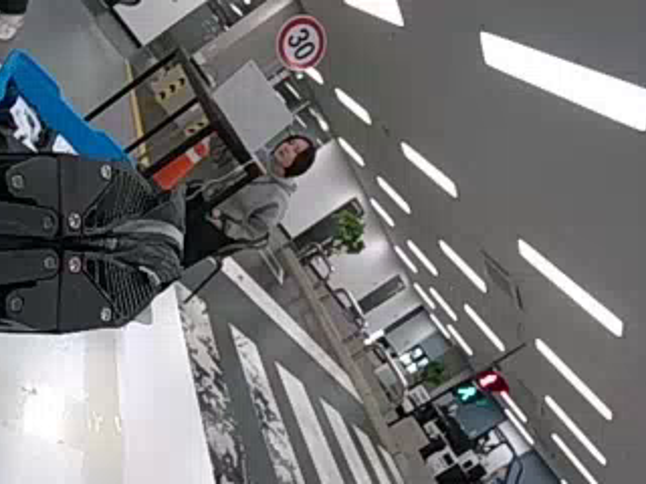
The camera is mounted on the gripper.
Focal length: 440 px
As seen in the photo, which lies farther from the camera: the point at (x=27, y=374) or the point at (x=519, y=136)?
the point at (x=519, y=136)
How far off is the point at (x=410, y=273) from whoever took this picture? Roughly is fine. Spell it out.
eight hundred fifty-six centimetres
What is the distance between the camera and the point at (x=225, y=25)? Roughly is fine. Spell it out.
six hundred thirty-eight centimetres
